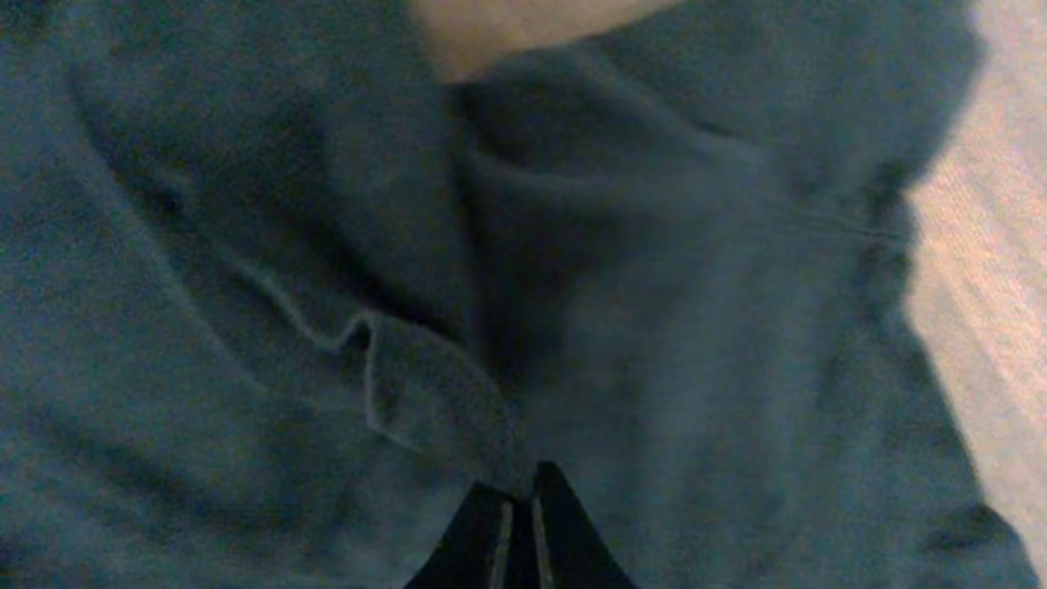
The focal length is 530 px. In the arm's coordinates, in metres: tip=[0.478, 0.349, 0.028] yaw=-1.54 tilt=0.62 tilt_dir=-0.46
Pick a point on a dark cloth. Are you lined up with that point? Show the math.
Dark cloth: pixel (380, 285)
Going straight down, the gripper lands at: (473, 453)
Gap right in the picture ≈ -0.023 m
Gap up in the picture ≈ 0.040 m
Picture right, in the arm's axes = (cos(yaw), sin(yaw)) = (cos(-1.54), sin(-1.54)) = (0.031, -1.000)
Picture up, in the arm's axes = (-sin(yaw), cos(yaw)) = (1.000, 0.031)
Move = gap right * picture right + gap up * picture up = -0.023 * (0.031, -1.000) + 0.040 * (1.000, 0.031) = (0.039, 0.024) m
New position = tip + move = (0.478, 0.349) + (0.039, 0.024) = (0.517, 0.373) m
Distance to move = sqrt(0.039^2 + 0.024^2) = 0.046 m
Lined up (within 0.02 m)? 0.046 >= 0.02, so no
